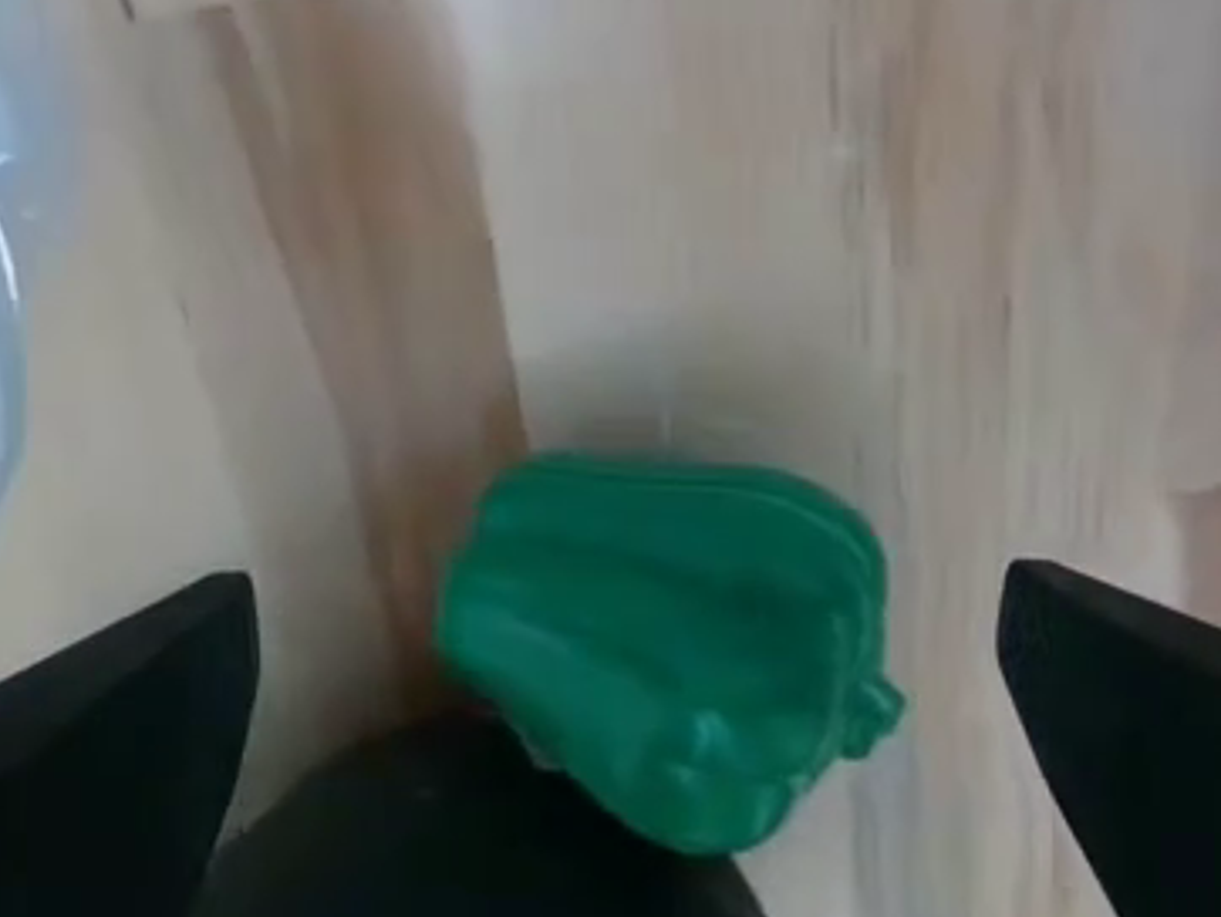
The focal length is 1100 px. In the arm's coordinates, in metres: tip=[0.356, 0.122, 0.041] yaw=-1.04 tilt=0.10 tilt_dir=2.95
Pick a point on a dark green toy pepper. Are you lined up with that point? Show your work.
Dark green toy pepper: at (676, 645)
Where the gripper would land: (621, 499)
Gap right in the picture ≈ 0.007 m
Gap up in the picture ≈ -0.012 m
Picture right, in the arm's axes = (cos(yaw), sin(yaw)) = (cos(-1.04), sin(-1.04)) = (0.506, -0.862)
Picture up, in the arm's axes = (-sin(yaw), cos(yaw)) = (0.862, 0.506)
Move = gap right * picture right + gap up * picture up = 0.007 * (0.506, -0.862) + (-0.012) * (0.862, 0.506) = (-0.007, -0.012) m
Goal = tip + move = (0.356, 0.122) + (-0.007, -0.012) = (0.349, 0.110) m
Length of the move = sqrt((-0.007)^2 + (-0.012)^2) = 0.014 m
Lined up (within 0.02 m)? 0.014 < 0.02, so yes
